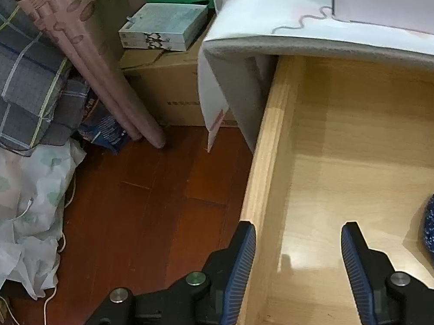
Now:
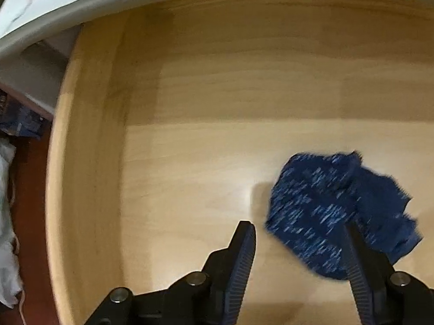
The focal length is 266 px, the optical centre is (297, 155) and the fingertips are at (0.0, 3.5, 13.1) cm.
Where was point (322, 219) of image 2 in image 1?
out of view
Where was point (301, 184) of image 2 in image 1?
out of view
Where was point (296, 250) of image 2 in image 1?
out of view
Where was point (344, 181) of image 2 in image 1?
out of view
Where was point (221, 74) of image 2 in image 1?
[378, 127]
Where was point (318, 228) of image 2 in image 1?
out of view
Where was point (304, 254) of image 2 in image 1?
out of view
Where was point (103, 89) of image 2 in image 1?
[291, 116]
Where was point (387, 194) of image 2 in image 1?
out of view
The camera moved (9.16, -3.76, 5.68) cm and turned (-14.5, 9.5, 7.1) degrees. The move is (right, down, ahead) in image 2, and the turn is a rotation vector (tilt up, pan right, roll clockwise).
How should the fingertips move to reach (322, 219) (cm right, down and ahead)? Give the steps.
Match in image 1: out of view, so can't triangulate
Depth by eye ≈ 15.1 cm
Right of the camera = (x - centre x) × depth / focal length = (322 - 297) × 15.1 / 266 = 1.4 cm
Down from the camera = (y - centre y) × depth / focal length = (219 - 155) × 15.1 / 266 = 3.6 cm
From the fingertips = (right, down, depth) - fingertips = (1.4, 3.6, 15.1) - (0.0, 3.5, 13.1) = (1.4, 0.1, 2.0) cm
Between the fingers? no
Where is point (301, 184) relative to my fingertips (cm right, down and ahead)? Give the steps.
Match in image 1: out of view, so can't triangulate
Depth by eye ≈ 15.6 cm
Right of the camera = (x - centre x) × depth / focal length = (301 - 297) × 15.6 / 266 = 0.2 cm
Down from the camera = (y - centre y) × depth / focal length = (184 - 155) × 15.6 / 266 = 1.7 cm
From the fingertips = (right, down, depth) - fingertips = (0.2, 1.7, 15.6) - (0.0, 3.5, 13.1) = (0.2, -1.8, 2.5) cm
Between the fingers? no
